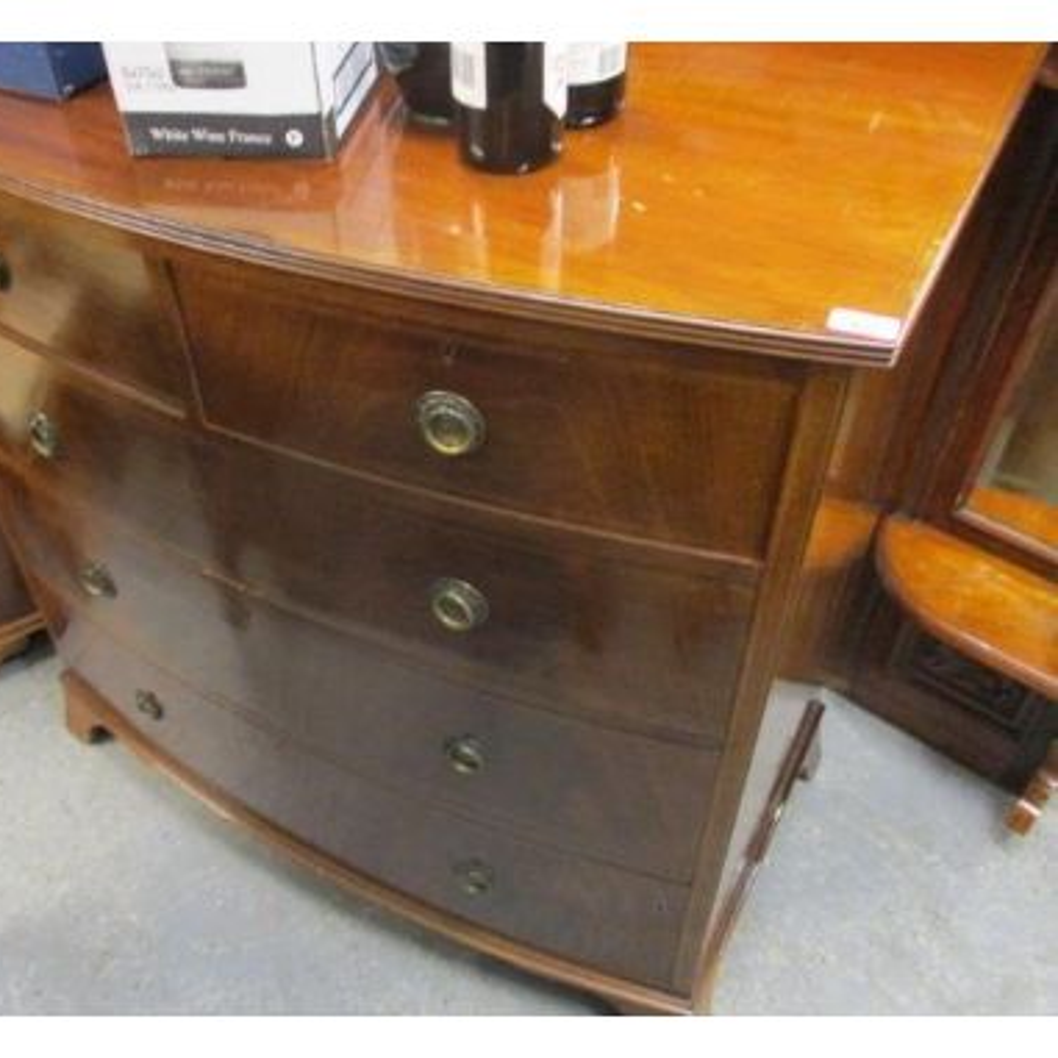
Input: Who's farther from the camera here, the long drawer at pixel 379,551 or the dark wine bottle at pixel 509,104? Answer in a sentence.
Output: Between the dark wine bottle at pixel 509,104 and the long drawer at pixel 379,551, the one that lies farther from the camera is the long drawer.
